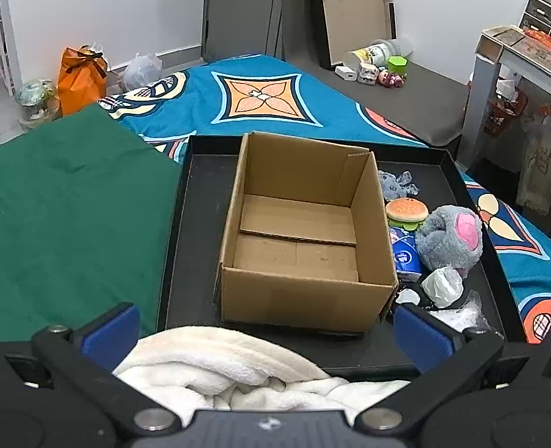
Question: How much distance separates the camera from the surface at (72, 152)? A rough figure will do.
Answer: 56 centimetres

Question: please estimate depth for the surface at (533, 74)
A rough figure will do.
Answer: 49 centimetres

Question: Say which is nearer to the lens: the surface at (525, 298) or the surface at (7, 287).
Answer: the surface at (7, 287)

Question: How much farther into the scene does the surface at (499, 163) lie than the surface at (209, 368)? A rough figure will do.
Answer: 75 centimetres

